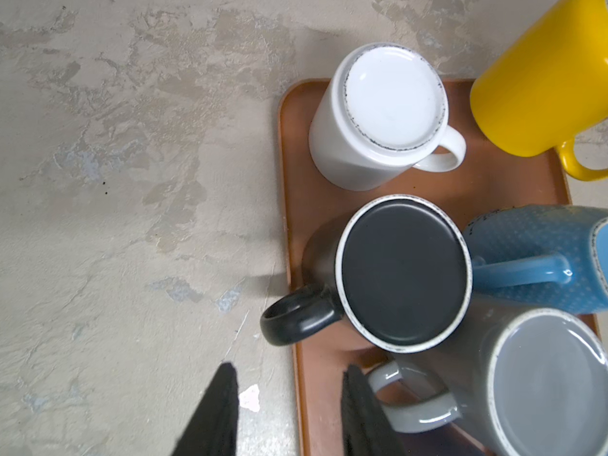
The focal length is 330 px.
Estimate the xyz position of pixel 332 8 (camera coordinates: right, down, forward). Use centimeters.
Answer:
(2.7, -19.8, 29.8)

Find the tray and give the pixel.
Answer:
(290,120)

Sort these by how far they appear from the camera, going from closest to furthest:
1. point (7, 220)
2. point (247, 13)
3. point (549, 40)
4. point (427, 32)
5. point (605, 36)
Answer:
point (605, 36)
point (549, 40)
point (7, 220)
point (247, 13)
point (427, 32)

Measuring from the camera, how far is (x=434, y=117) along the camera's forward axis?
8.31 inches

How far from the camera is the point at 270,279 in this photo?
0.876 ft

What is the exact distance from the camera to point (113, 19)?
0.26 metres

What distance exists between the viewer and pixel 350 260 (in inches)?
6.99

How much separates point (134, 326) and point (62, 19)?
244 mm

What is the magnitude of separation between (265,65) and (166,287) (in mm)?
194

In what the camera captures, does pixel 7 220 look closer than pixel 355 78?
No

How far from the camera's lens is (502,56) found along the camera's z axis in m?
0.25

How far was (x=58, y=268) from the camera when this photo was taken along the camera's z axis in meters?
0.24

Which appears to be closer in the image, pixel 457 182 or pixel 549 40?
pixel 549 40

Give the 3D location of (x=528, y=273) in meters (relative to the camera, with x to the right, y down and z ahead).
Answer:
(0.142, 0.026, 0.211)

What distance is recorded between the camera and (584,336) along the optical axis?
0.18 meters

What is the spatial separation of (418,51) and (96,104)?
29.5 centimetres

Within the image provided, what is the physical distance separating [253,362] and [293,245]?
3.50 inches

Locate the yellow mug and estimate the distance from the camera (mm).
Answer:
[559, 69], 206 mm

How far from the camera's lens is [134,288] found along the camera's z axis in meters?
0.25
